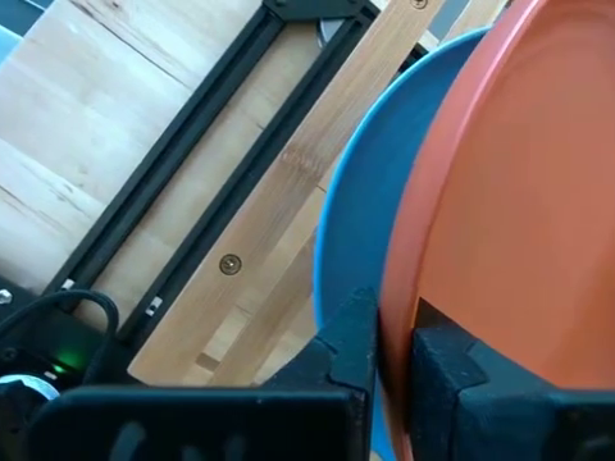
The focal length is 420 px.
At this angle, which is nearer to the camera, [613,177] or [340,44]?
[613,177]

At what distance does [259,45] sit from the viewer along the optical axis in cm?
33.3

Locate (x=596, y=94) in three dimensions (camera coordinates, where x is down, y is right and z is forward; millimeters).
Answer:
(-45, 96, 128)

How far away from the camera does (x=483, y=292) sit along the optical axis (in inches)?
4.87

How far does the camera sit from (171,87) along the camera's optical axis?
1.082ft

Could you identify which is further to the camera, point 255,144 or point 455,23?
point 255,144

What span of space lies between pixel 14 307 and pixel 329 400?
13.12 inches

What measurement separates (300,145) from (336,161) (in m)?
0.017

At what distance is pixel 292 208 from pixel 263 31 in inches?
8.55

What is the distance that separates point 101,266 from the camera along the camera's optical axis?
0.319m

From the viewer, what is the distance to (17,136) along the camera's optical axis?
0.317 m

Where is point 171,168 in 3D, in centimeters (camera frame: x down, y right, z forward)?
(-4.7, -10.2, 32.4)

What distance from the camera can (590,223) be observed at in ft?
0.474

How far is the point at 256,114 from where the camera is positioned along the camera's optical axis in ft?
1.110

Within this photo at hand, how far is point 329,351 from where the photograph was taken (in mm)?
69
